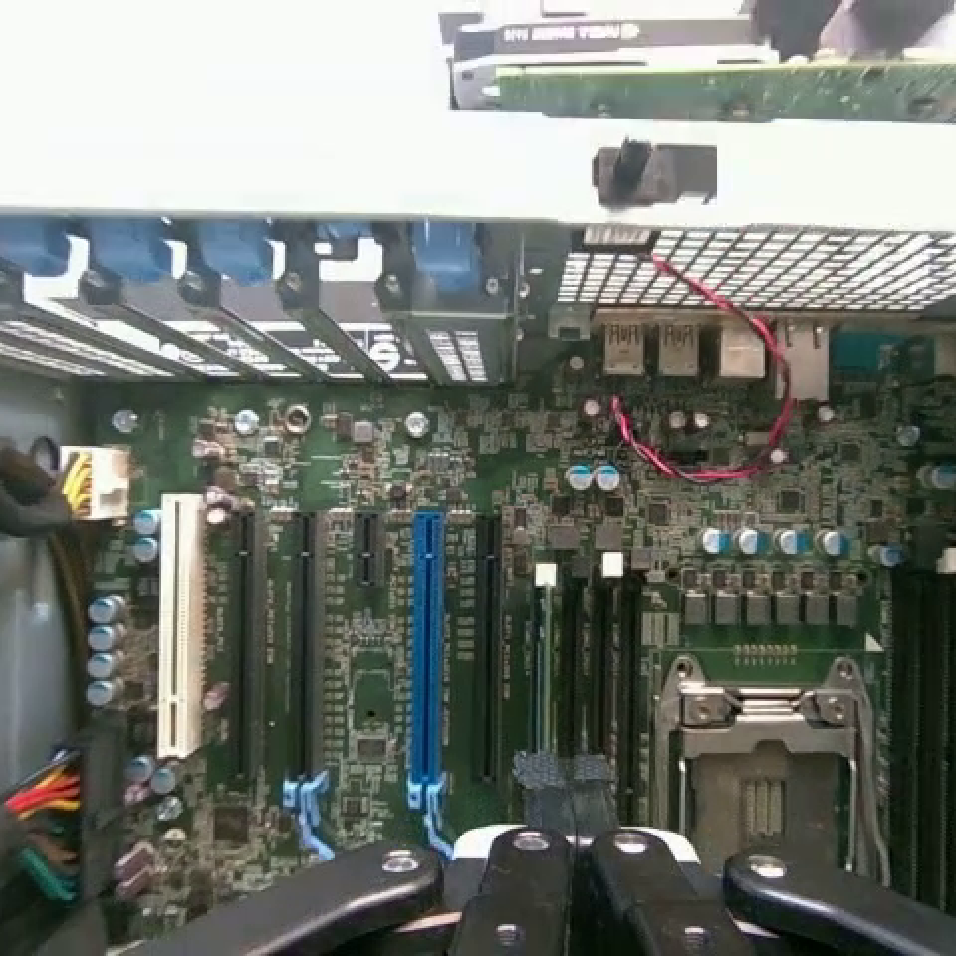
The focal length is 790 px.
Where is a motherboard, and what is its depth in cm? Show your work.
Position in the image: (399, 606)
Edges: (93, 657), (892, 605)
Size in the image = √((892 − 93)² + (657 − 605)²) = 801 px
Actual size ≈ 27.4 cm
Distance from the camera = focal length × actual size ÷ size in the image = 790 × 27.4 ÷ 801 = 27.0 cm
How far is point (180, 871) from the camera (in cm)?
26.8
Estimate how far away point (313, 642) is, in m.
0.26
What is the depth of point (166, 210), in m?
0.12
